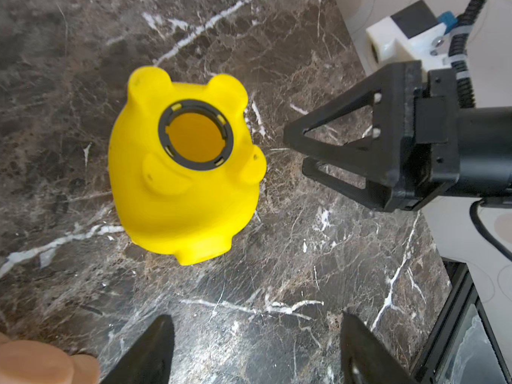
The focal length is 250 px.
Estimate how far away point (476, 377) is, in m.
0.449
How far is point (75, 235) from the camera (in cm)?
19.4
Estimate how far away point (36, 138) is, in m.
0.190
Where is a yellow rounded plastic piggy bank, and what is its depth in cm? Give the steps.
Location: (179, 202)
Edge pixels: (177, 259), (195, 84)
Apparent span = sqrt((195 - 177)^2 + (259 - 84)^2) = 176 px
Actual span: about 10.1 cm
Depth = focal length * actual span / apparent span = 250 * 10.1 / 176 = 14.3 cm
